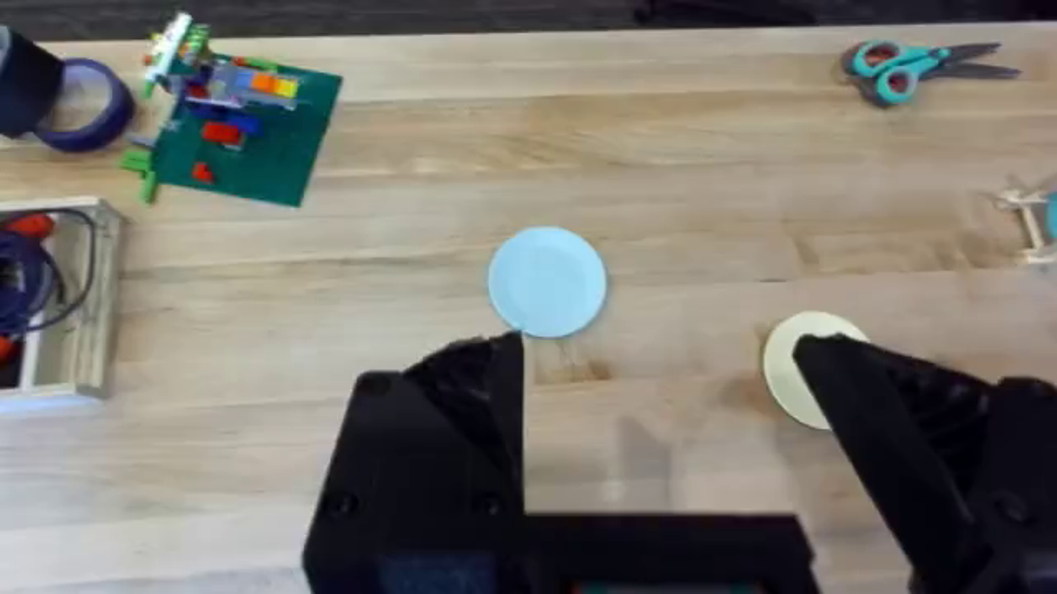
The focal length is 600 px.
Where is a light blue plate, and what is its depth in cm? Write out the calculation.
Position in the image: (545, 269)
Opposite edges: (506, 241), (587, 323)
Size in pixels = √((587 − 506)² + (323 − 241)²) = 115 px
Real size ≈ 11.4 cm
Depth = focal length × real size / size in pixels = 600 × 11.4 / 115 = 59.5 cm
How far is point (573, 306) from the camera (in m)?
0.581
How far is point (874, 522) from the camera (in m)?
0.540
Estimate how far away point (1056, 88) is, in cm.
70.1
